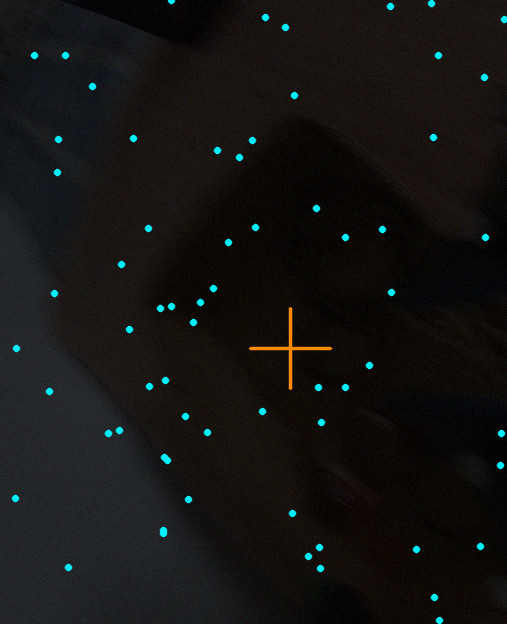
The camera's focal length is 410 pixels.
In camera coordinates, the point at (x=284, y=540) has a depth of 21.8 centimeters.
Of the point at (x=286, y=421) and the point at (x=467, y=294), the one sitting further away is the point at (x=286, y=421).
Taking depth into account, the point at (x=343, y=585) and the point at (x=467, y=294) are 13.9 centimeters apart.
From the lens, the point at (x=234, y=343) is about 29.5 centimeters away.
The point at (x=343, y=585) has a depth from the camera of 14.8 centimeters.
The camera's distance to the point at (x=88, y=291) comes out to 42.7 centimeters.
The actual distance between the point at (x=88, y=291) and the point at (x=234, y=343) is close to 21.9 centimeters.
